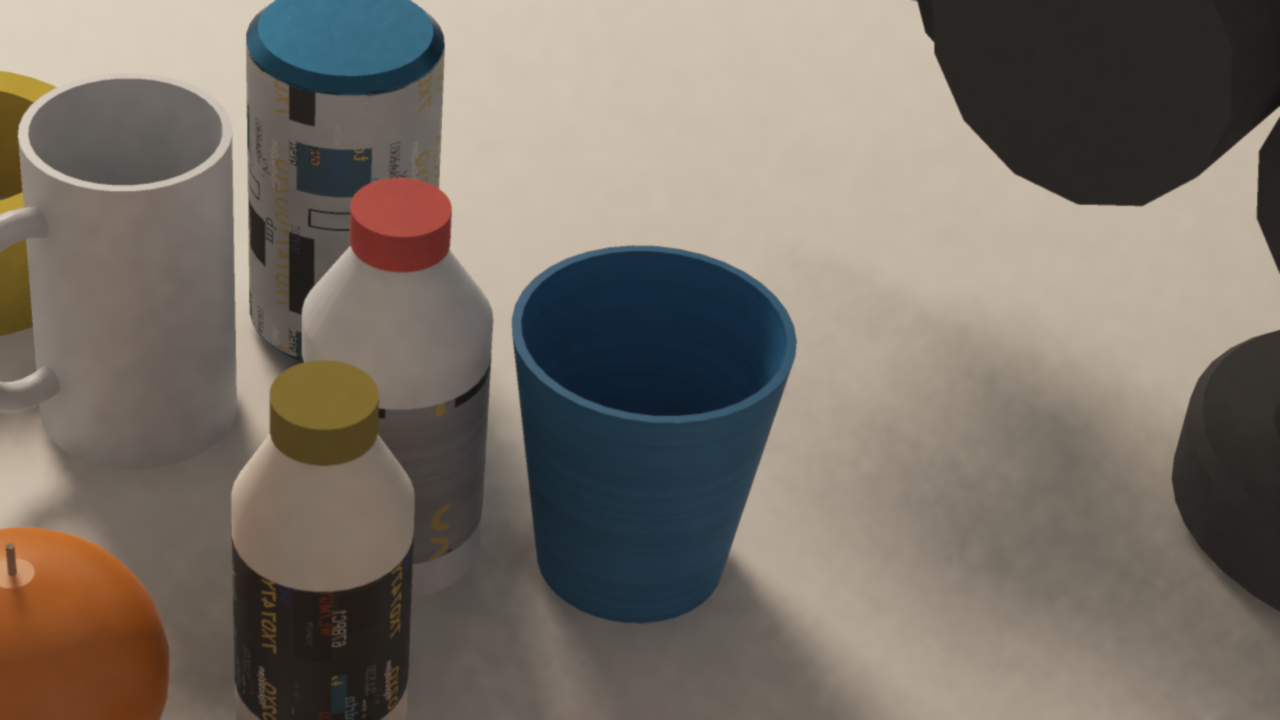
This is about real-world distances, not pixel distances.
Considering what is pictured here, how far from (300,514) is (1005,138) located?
0.254 metres

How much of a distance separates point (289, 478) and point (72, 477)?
6.86 inches

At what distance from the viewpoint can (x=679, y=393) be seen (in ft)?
2.843

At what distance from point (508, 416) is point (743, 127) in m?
0.211

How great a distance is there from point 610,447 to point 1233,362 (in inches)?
10.02

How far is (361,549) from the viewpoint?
73.6cm

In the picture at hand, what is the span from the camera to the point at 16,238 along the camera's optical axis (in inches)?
32.43

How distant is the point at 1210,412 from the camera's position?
89.8cm

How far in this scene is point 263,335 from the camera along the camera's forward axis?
93.5cm

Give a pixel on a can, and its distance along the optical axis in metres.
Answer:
(330, 136), 0.868 metres

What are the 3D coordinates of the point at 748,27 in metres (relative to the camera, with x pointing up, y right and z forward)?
(0.143, 0.047, 1.136)

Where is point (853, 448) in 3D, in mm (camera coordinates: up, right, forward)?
(-31, 74, 922)

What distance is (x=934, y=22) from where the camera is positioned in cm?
82.1

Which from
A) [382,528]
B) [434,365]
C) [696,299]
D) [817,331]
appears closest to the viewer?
[382,528]

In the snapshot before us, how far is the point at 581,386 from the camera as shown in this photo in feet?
2.822

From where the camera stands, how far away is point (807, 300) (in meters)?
0.987

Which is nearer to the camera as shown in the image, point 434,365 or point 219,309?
point 434,365

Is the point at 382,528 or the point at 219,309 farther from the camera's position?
the point at 219,309
